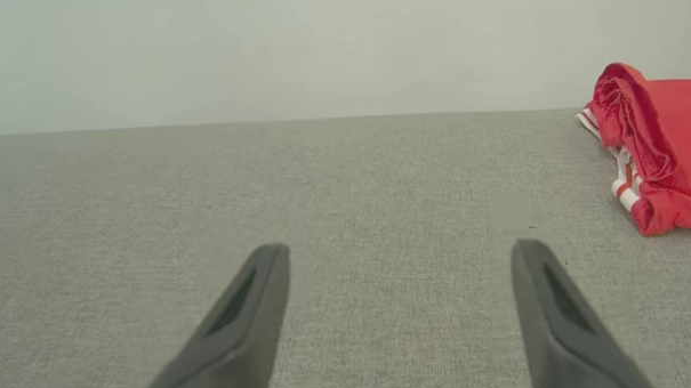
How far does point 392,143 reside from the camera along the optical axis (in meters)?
0.413

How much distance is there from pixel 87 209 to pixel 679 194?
340 mm

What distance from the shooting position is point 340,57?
24.49 inches

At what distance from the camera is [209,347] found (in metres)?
0.085

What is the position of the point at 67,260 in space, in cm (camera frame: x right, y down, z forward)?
(-14.5, 3.6, 31.2)

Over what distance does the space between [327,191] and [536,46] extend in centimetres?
35.2

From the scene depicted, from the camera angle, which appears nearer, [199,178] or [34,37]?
[199,178]

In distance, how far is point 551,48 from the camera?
0.580m

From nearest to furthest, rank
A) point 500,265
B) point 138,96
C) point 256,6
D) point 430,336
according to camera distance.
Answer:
1. point 430,336
2. point 500,265
3. point 256,6
4. point 138,96

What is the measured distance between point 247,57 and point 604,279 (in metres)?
0.489

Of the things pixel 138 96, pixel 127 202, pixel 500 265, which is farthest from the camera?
pixel 138 96

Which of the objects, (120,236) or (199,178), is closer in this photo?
(120,236)

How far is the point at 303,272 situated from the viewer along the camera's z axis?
0.903 feet

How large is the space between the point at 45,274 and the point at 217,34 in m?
0.391

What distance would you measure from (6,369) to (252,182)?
0.168 m

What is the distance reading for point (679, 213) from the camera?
261mm

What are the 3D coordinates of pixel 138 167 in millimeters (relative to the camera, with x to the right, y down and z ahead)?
(-143, -18, 416)

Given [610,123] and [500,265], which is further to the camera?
[610,123]

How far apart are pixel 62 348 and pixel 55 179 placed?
0.190m

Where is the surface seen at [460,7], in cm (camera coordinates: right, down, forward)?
(12.0, -19.2, 58.0)

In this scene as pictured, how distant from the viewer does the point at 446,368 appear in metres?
0.215

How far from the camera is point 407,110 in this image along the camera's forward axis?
63.4 centimetres

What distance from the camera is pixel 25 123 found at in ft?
2.330
